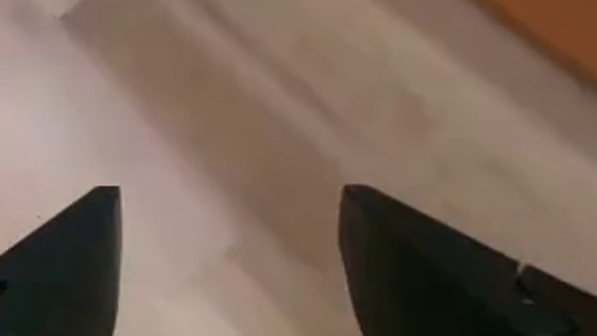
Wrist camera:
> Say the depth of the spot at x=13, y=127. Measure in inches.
9.9 in.
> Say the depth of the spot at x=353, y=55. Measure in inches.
10.0 in.
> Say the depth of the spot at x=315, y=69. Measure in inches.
10.0 in.
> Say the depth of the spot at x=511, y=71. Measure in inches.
9.9 in.
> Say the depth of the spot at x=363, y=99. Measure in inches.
9.8 in.
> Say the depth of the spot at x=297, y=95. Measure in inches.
9.9 in.
